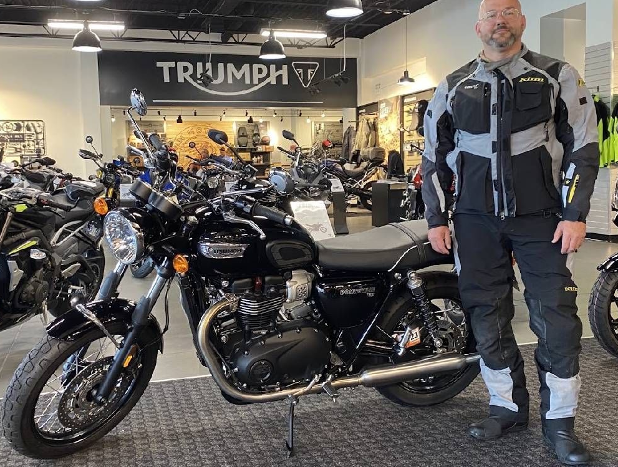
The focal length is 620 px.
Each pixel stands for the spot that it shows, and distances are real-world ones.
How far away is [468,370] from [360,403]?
1.57 feet

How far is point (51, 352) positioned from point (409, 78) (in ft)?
36.3

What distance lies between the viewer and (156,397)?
108 inches

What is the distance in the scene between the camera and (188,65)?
14.3m

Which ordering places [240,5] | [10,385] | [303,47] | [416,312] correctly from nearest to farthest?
[10,385]
[416,312]
[240,5]
[303,47]

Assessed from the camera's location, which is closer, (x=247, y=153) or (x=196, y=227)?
(x=196, y=227)

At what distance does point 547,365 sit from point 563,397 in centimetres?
12

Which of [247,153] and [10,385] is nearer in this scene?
[10,385]

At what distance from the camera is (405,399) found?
2517 millimetres

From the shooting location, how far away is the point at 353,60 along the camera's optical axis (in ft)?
51.1

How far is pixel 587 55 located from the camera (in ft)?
26.0

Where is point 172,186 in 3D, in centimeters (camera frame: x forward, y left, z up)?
(600, 133, 46)

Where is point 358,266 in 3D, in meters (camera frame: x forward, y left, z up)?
(2.26, -0.18, -0.12)

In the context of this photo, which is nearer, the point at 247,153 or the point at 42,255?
the point at 42,255

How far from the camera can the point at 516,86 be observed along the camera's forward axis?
2.09 meters

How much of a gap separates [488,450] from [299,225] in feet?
3.44

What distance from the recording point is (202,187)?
5.53 meters

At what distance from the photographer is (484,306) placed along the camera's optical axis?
2.24 metres

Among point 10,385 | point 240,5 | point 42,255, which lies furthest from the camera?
point 240,5

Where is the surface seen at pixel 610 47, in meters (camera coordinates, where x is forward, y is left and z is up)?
(7.51, -3.70, 2.29)

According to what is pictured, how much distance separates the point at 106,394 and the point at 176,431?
14.1 inches

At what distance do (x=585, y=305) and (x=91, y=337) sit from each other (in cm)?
334

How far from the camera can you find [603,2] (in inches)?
303
